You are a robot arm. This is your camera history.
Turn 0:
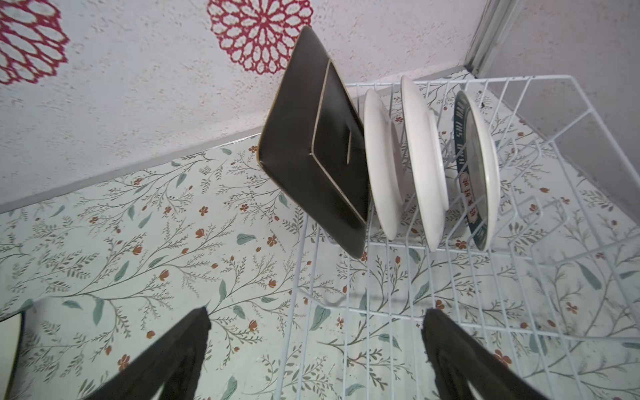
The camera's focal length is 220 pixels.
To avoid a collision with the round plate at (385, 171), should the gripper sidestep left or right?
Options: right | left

left

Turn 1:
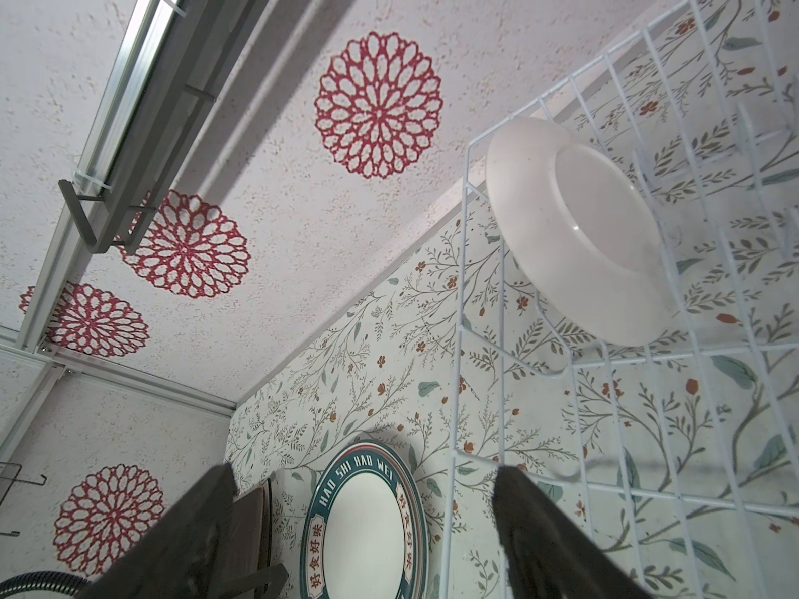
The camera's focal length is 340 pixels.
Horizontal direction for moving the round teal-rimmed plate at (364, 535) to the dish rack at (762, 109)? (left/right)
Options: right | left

right

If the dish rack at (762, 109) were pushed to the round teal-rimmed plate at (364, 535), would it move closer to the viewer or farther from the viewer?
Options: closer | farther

farther

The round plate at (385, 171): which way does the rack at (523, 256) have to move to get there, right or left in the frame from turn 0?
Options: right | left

left

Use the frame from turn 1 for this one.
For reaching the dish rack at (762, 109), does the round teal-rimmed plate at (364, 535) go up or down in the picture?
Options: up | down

up

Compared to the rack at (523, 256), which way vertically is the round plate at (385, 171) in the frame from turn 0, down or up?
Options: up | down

up

